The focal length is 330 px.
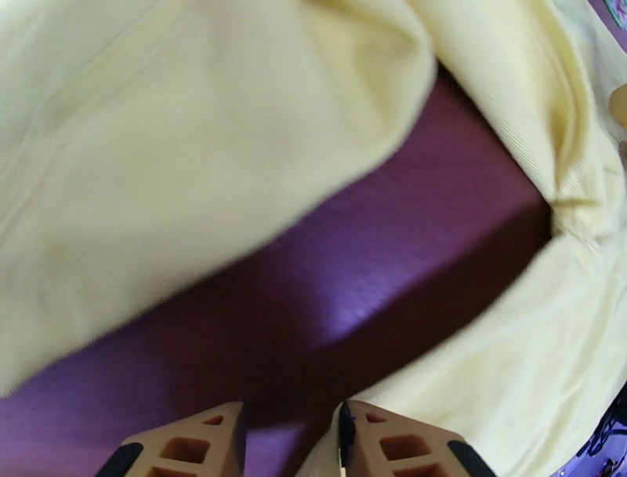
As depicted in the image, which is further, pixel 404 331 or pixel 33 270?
pixel 404 331

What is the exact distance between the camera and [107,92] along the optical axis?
72mm

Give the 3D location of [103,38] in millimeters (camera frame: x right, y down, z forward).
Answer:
(-59, -63, 70)

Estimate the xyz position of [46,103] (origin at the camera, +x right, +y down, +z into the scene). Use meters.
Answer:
(-0.077, -0.044, 0.069)

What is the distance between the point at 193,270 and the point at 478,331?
0.333 ft

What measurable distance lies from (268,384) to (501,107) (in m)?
0.13

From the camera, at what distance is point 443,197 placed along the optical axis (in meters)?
0.10

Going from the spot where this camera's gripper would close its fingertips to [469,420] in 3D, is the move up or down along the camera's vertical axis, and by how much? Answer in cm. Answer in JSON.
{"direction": "down", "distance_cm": 2.7}

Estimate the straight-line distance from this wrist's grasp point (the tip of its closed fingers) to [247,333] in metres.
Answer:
0.03

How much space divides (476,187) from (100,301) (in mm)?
130

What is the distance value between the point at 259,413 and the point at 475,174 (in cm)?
11.3

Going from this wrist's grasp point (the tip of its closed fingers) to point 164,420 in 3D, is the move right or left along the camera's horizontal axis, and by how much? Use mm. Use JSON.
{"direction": "left", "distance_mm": 48}

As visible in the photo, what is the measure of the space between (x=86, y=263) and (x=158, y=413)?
54 millimetres

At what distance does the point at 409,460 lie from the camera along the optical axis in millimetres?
58

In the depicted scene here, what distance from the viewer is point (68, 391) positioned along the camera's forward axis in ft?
0.28

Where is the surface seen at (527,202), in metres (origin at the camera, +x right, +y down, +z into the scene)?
(0.099, -0.020, 0.115)

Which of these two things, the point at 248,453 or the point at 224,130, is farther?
the point at 248,453

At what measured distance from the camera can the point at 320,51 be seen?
0.263ft

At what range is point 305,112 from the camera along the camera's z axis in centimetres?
8.0

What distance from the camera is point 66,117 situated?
0.07 metres

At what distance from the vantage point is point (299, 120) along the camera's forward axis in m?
0.08

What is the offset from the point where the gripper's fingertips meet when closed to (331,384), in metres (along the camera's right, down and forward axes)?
(0.008, -0.003, 0.014)

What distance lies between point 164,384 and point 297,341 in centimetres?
4.5

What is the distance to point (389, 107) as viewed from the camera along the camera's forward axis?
8.5cm

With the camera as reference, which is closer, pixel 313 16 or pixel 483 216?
pixel 313 16
